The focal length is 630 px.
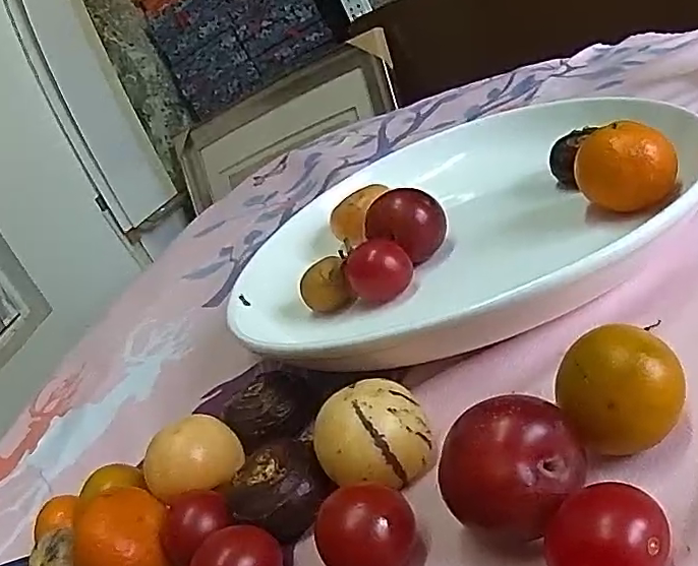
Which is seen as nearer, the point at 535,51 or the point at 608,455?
the point at 608,455

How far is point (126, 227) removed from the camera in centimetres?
161.5

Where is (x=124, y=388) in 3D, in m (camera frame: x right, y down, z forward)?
(-0.161, 0.064, 0.424)

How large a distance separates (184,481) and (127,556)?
37 millimetres

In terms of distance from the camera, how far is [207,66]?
1.69 metres

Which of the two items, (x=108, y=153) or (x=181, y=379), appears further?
(x=108, y=153)

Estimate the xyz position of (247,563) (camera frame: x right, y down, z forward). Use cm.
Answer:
(-3.5, 8.3, 17.9)

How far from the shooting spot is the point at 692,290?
21.5cm

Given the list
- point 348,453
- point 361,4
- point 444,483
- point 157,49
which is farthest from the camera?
point 157,49

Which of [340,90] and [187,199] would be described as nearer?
[340,90]

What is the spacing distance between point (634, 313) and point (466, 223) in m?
0.14

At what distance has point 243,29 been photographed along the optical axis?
1.59 meters

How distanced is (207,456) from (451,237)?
0.18 metres

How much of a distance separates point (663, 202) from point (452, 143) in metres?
0.18

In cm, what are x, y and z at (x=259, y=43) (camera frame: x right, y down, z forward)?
(-26.5, -64.7, 158.8)

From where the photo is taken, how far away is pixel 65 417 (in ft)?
1.46

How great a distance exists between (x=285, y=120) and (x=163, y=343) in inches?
44.29

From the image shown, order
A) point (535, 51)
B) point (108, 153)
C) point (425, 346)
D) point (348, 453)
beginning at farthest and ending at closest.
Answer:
point (108, 153) → point (535, 51) → point (425, 346) → point (348, 453)

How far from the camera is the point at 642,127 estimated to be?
0.26 meters

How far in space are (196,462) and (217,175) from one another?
1486 millimetres

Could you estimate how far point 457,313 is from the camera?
202mm

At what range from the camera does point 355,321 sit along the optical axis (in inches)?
11.95

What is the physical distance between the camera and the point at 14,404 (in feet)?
4.19
